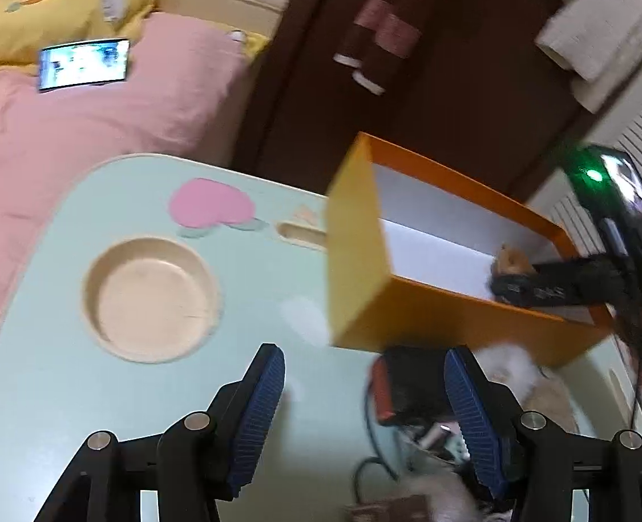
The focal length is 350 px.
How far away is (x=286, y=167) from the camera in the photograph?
3.060ft

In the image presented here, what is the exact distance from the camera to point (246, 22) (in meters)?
0.64

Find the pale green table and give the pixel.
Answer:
(50, 366)

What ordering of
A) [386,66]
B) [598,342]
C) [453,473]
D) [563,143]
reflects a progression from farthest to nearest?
[563,143], [386,66], [598,342], [453,473]

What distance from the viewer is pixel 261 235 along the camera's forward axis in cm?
23.2

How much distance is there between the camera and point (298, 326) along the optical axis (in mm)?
196

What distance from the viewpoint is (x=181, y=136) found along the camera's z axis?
1.474 feet

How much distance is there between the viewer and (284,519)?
12.2 centimetres

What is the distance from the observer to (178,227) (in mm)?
208

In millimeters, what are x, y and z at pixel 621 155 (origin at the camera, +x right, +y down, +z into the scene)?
(202, -74, 164)

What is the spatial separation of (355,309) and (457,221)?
0.554 feet

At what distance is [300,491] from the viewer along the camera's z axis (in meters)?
0.13

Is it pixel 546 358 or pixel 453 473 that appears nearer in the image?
pixel 453 473

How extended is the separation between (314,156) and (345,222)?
2.380 ft

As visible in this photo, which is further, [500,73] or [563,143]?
[563,143]

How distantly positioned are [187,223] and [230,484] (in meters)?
0.18

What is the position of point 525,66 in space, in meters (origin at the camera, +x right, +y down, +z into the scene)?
(0.460, -0.458, 0.617)

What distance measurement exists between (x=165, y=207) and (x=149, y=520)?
182 millimetres
